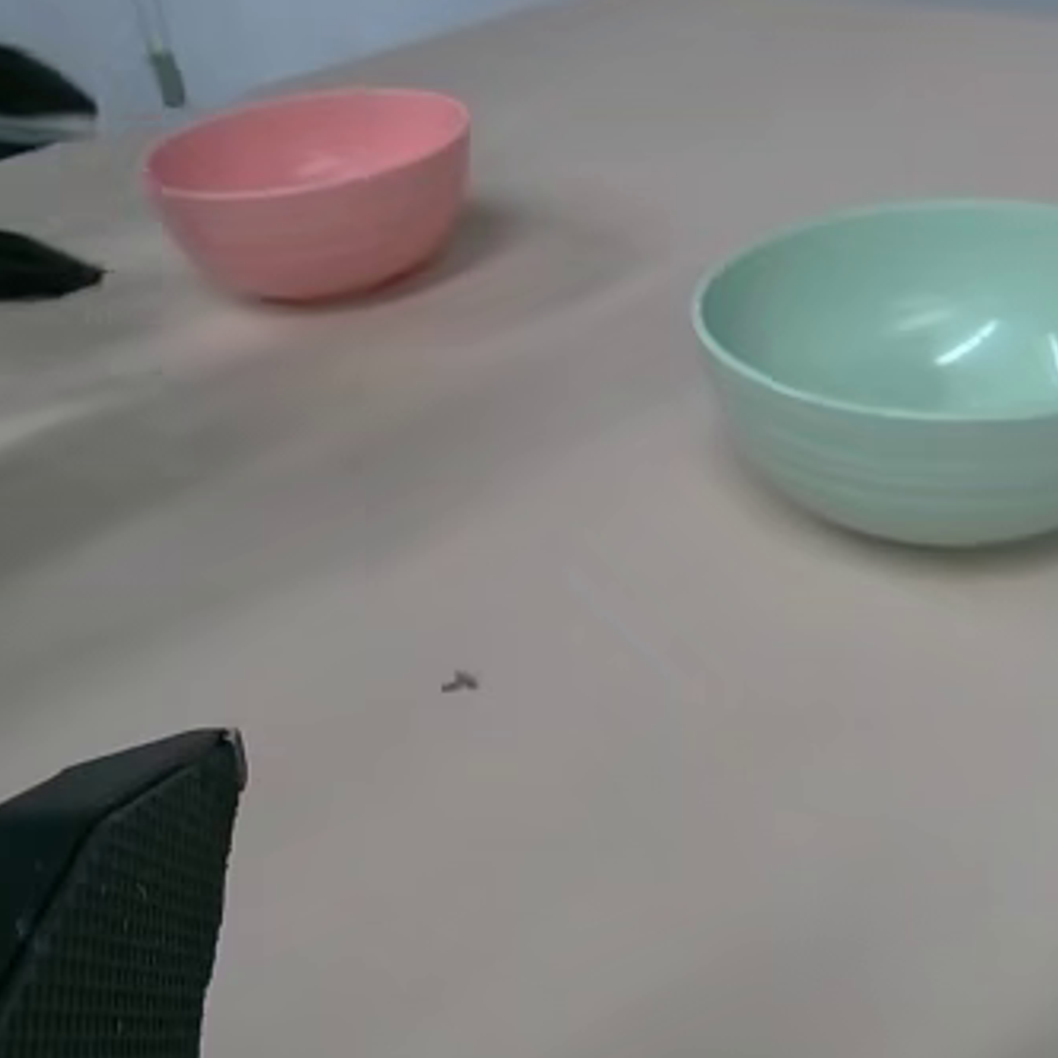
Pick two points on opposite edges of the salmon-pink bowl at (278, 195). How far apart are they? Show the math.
Real span ≈ 10.9 cm
Edge pixels: (154, 195), (462, 195)
Apparent span = 462 - 154 = 308 px
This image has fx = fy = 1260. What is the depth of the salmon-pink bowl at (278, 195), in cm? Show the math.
Distance from the camera = focal length · real span / apparent span = 1260 · 10.9 / 308 = 44.6 cm
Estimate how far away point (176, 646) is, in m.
0.314
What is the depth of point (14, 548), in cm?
36.2
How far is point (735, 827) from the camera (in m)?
0.245
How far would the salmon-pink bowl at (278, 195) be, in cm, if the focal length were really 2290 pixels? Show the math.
Distance from the camera = focal length · real span / apparent span = 2290 · 10.9 / 308 = 81.0 cm
